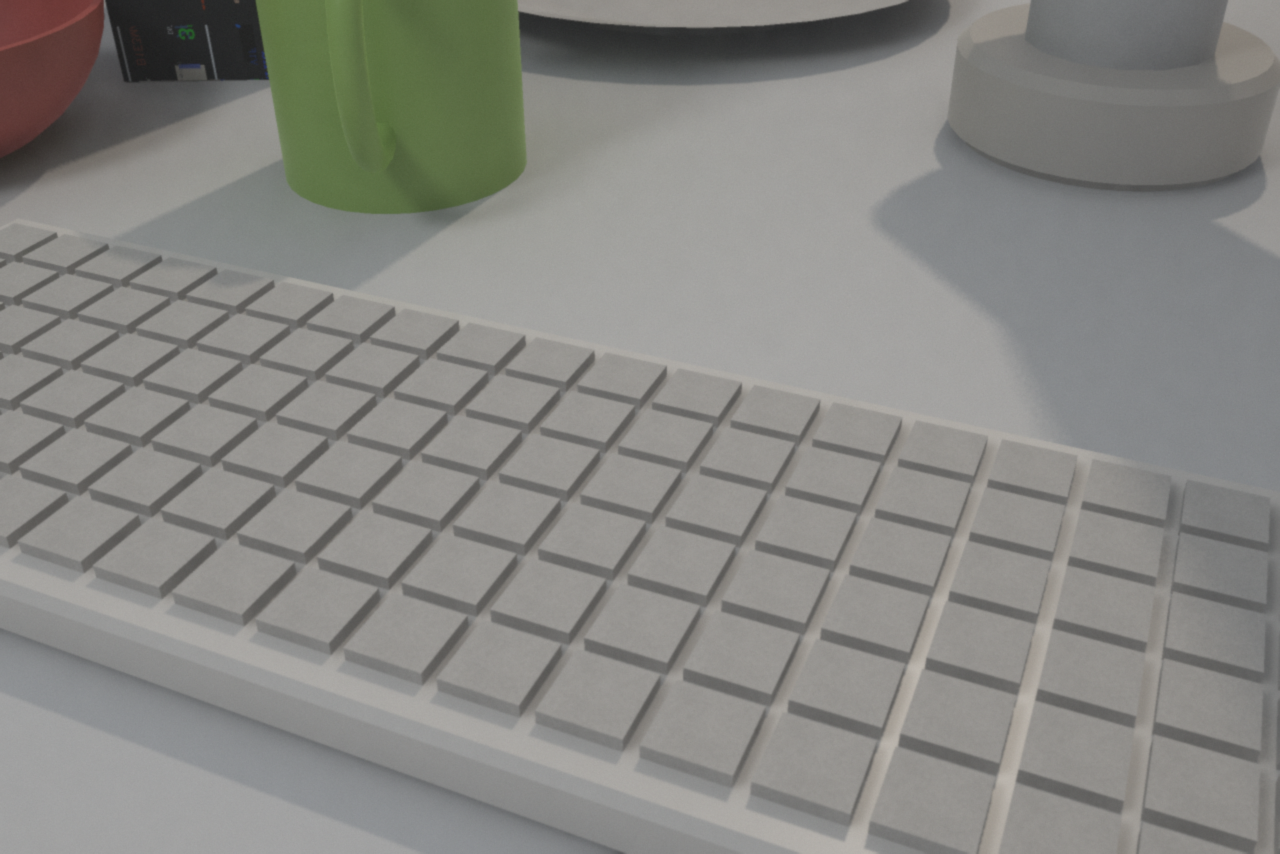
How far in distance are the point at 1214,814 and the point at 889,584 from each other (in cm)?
6.9

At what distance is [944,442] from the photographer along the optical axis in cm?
27.7

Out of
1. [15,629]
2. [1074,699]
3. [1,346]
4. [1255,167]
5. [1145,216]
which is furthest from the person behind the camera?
[1255,167]

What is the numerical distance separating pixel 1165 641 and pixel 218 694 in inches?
6.70

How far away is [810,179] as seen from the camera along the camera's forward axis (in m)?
0.439

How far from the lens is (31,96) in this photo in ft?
1.383

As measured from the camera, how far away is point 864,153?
1.502ft

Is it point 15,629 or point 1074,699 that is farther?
point 15,629

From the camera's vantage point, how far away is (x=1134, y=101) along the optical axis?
409 mm

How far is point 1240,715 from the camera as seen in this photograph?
21.0 cm

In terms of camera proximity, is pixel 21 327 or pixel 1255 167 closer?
pixel 21 327

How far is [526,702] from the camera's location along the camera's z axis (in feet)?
0.708

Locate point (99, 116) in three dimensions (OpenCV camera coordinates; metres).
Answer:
(-0.209, -0.120, 0.493)

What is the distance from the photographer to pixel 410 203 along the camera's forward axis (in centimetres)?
41.5

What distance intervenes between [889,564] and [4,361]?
21.5 cm

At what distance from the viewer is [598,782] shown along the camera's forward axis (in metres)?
0.203

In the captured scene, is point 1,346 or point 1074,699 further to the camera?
point 1,346

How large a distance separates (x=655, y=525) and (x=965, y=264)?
0.173 meters

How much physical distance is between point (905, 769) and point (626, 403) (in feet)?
0.390

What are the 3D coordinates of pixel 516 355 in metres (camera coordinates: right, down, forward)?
(-0.030, -0.018, 0.314)

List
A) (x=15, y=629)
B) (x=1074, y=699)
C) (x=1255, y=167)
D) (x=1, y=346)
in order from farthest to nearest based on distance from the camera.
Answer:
1. (x=1255, y=167)
2. (x=1, y=346)
3. (x=15, y=629)
4. (x=1074, y=699)

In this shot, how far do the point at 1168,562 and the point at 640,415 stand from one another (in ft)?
0.378

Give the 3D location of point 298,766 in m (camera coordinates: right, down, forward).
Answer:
(-0.060, 0.060, 0.224)
